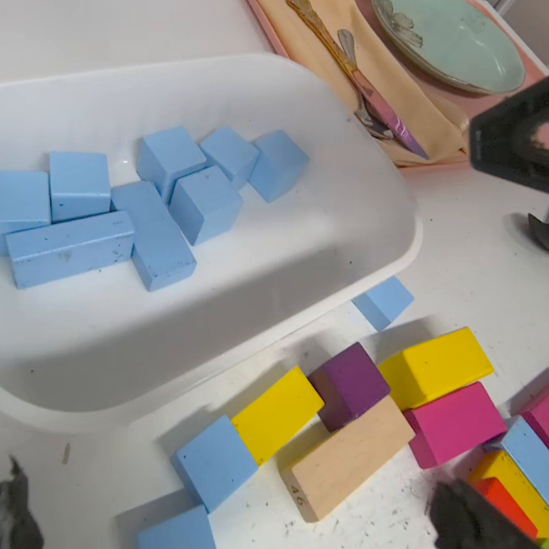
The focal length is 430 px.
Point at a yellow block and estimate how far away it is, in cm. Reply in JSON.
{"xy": [284, 409], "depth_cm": 22.4}
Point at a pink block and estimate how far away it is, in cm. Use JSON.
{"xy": [456, 421], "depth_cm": 24.8}
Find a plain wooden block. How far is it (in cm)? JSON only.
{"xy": [323, 478], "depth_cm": 21.0}
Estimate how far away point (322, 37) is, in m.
0.434
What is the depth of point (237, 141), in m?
0.288
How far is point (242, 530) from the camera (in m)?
0.201
